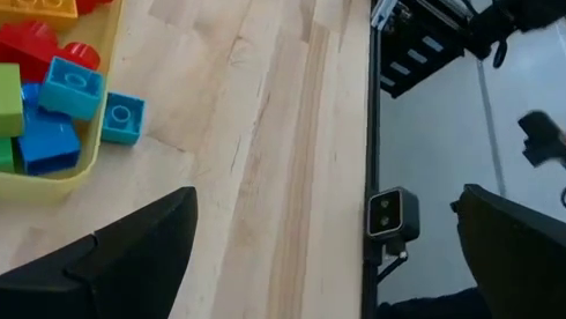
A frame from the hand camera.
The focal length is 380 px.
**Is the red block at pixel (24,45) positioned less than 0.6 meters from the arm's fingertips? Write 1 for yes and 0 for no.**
1

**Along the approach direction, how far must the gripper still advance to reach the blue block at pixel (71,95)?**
135 millimeters

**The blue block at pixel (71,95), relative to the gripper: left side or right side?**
left

